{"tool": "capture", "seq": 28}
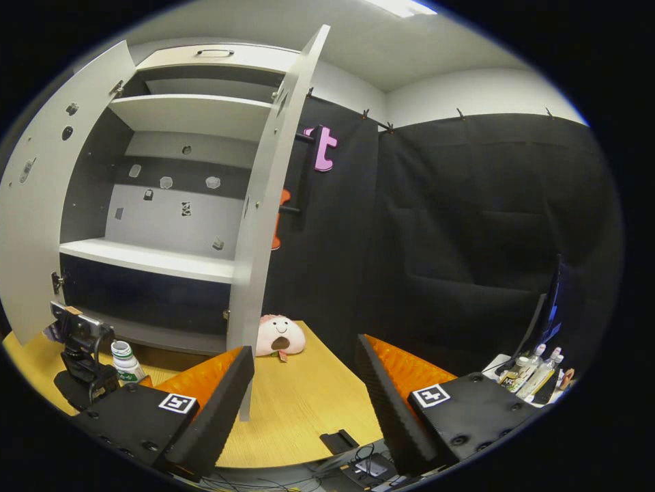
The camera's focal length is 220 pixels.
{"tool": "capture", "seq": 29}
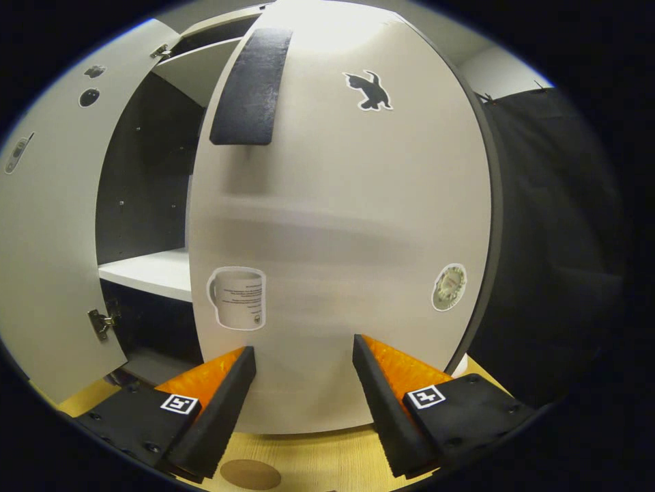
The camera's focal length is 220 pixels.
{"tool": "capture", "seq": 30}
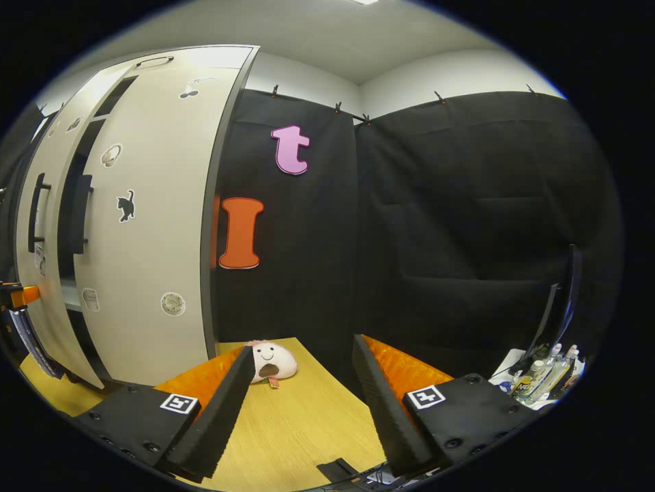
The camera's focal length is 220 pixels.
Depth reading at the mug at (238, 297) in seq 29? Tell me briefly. The depth is 5.3 inches.
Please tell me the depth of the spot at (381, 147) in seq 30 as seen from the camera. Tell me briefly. Somewhere near 39.6 inches.
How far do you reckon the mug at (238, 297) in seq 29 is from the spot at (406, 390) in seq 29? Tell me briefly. It's about 4.7 inches.
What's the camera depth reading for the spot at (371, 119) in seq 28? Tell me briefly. Somewhere near 45.9 inches.
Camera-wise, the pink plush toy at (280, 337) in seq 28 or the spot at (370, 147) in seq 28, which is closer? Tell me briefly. The pink plush toy at (280, 337) in seq 28 is closer to the camera.
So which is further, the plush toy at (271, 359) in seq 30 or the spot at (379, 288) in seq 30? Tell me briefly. The spot at (379, 288) in seq 30 is more distant.
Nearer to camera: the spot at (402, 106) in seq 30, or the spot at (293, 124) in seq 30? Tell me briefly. The spot at (293, 124) in seq 30.
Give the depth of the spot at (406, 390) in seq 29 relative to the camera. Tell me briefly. 2.9 inches.
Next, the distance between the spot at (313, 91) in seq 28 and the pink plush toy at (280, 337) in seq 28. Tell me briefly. They're about 65.2 inches apart.
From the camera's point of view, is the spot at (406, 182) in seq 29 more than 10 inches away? no
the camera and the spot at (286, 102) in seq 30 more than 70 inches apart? no
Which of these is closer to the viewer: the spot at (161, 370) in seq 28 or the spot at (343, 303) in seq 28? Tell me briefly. The spot at (161, 370) in seq 28 is nearer the lens.
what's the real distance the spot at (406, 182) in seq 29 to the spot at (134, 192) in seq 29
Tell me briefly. approx 15.8 inches
